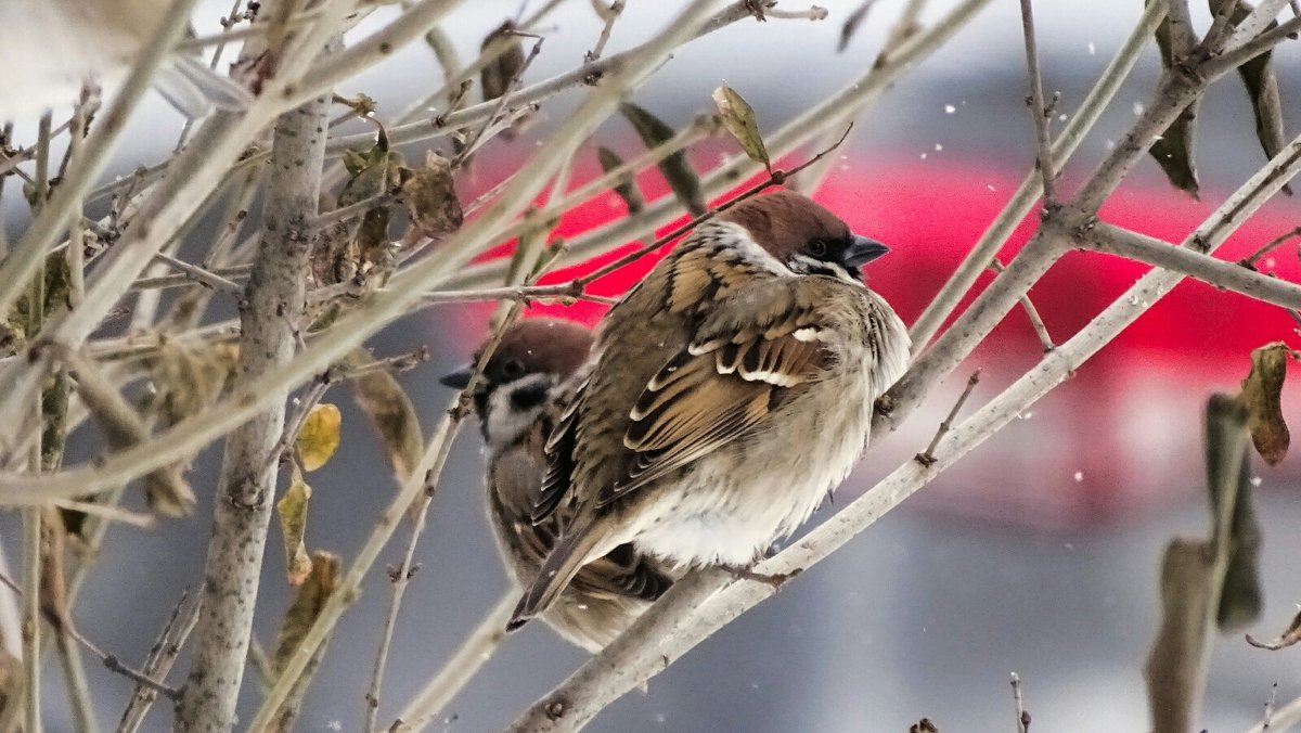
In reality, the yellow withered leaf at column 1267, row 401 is 1.0 cm wide.
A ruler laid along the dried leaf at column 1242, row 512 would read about 5.7 cm.
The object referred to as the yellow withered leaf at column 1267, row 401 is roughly 2.8 cm long.
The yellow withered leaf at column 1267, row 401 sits 50.5 cm from the camera.
